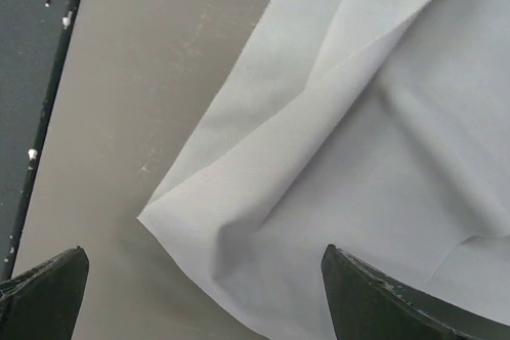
### In the photo, does the white cloth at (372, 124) appear to the left of the hand? (Y/N)
N

### How far ahead along the tool axis is the white cloth from the TCP? (Unit: inches)
~1.2 inches

